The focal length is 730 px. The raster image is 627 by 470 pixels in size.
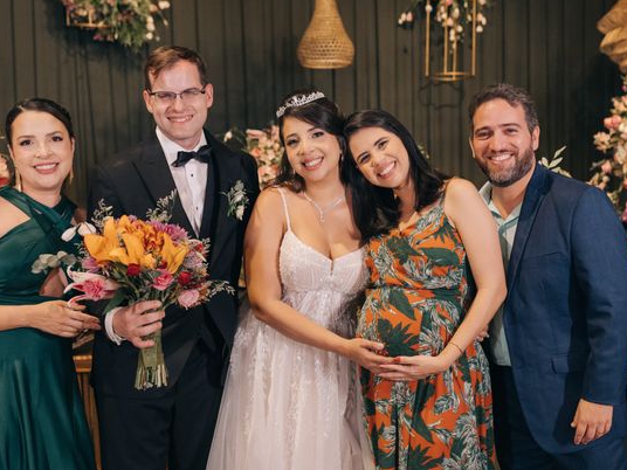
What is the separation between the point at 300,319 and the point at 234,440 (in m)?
0.48

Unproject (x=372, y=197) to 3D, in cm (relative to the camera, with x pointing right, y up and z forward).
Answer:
(21, 14, 263)

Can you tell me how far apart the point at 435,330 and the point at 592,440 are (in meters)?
0.58

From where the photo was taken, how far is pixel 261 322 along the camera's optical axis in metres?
2.61

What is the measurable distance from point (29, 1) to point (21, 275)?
11.8ft

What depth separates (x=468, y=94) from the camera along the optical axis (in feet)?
21.1

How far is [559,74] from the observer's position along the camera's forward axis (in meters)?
6.63

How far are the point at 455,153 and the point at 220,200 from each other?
4298 mm

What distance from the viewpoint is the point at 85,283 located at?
207 cm

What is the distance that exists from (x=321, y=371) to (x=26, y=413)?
0.97 metres

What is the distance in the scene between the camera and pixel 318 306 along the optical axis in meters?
2.54

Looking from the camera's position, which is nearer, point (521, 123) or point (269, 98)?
point (521, 123)

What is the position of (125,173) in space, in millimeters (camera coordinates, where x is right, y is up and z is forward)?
(-615, 201, 2407)

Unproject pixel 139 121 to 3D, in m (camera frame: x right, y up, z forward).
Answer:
(-1.31, 0.86, 5.57)

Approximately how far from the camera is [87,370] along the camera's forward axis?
9.12ft

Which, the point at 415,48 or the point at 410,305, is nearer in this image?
the point at 410,305

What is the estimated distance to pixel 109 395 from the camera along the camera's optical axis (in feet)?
7.87

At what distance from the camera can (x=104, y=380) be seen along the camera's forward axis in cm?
241

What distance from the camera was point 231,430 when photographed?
251 cm

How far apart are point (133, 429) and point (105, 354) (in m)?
0.26
